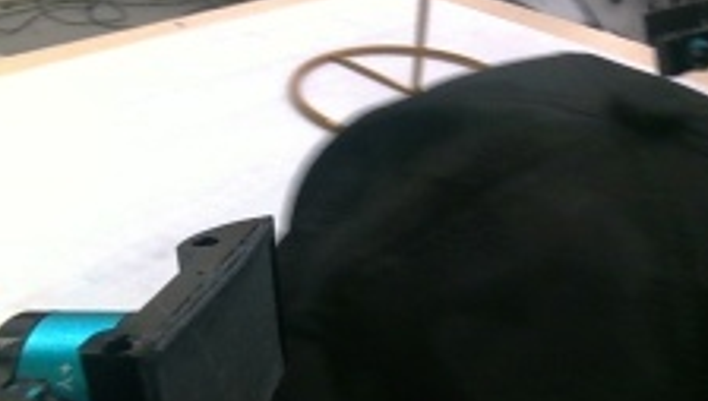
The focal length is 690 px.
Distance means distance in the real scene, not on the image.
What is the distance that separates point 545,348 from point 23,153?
1.067 ft

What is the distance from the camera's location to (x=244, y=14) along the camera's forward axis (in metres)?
0.586

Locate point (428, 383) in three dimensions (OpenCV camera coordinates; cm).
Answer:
(1.5, 3.6, 13.4)

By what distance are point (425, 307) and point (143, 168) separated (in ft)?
0.865

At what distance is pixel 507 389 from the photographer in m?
0.127

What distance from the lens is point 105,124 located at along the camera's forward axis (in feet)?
1.341

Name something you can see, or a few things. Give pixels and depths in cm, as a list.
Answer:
- cap [554,333]: 12.6 cm

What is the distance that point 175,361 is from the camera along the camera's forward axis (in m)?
0.074

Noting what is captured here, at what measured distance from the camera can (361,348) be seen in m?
0.141

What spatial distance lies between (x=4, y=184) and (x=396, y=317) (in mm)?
275

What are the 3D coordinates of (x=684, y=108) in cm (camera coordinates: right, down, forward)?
(7.2, -2.0, 14.2)

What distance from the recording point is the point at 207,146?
15.51 inches

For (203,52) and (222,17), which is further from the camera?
(222,17)

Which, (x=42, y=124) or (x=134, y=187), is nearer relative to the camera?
(x=134, y=187)

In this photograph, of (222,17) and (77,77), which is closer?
(77,77)

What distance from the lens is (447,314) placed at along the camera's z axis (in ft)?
0.441

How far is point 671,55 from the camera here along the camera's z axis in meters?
0.392

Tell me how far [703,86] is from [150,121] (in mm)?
408
